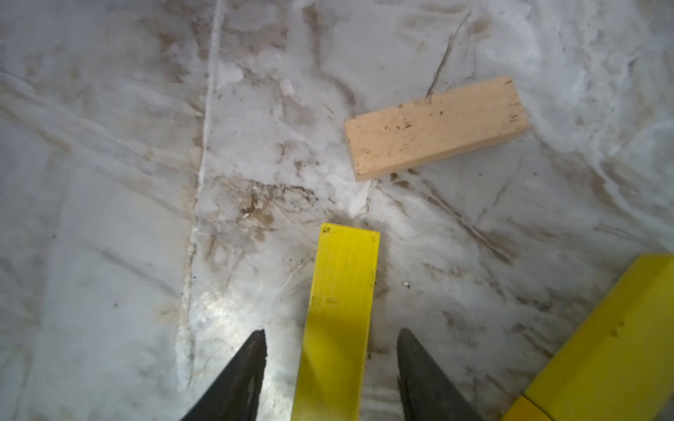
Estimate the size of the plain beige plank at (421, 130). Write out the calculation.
Real span ≈ 9.0 cm
Opposite edges: (349, 151), (521, 103)
Span in the image = √((521 − 349)² + (151 − 103)²) = 179 px
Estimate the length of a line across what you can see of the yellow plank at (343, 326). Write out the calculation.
Real span ≈ 2.9 cm
Opposite edges: (306, 321), (369, 331)
Span in the image = √((369 − 306)² + (331 − 321)²) = 64 px
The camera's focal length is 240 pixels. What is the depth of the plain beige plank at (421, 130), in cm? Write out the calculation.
Depth = focal length × real span ÷ span in the image = 240 × 9.0 ÷ 179 = 12.1 cm
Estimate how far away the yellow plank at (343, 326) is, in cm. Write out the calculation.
Depth = focal length × real span ÷ span in the image = 240 × 2.9 ÷ 64 = 10.9 cm
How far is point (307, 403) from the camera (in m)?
0.103
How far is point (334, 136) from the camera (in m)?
0.136
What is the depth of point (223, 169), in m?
0.135
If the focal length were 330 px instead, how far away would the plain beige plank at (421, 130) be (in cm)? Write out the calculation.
Depth = focal length × real span ÷ span in the image = 330 × 9.0 ÷ 179 = 16.6 cm
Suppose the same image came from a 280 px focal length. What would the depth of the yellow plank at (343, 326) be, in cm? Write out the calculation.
Depth = focal length × real span ÷ span in the image = 280 × 2.9 ÷ 64 = 12.7 cm
